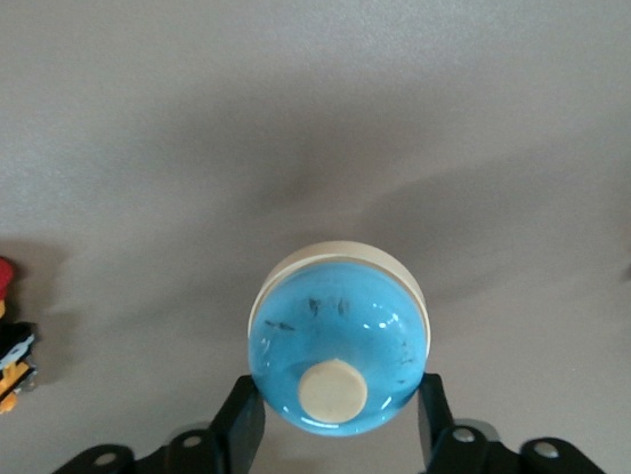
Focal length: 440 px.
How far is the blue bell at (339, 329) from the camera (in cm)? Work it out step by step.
Actual size ≈ 6.1 cm
Opposite edges: (339, 241), (339, 436)
Size in the image = 436 - 241 = 195 px
Depth = focal length * actual size / size in the image = 440 * 6.1 / 195 = 13.8 cm
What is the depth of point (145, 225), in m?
0.202
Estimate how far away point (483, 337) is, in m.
0.229
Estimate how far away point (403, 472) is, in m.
0.259
